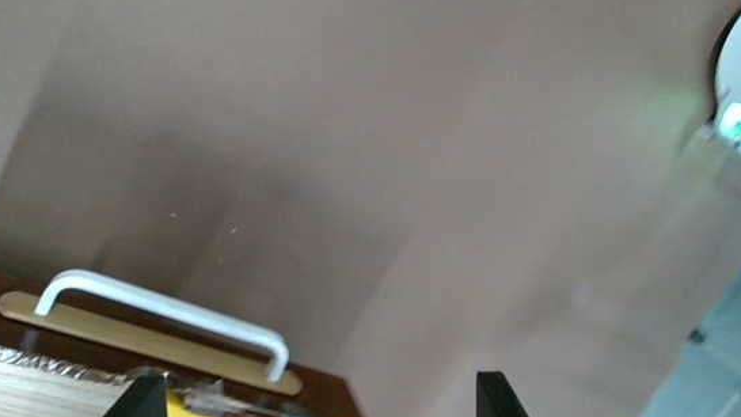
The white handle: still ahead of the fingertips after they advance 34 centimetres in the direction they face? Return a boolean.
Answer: False
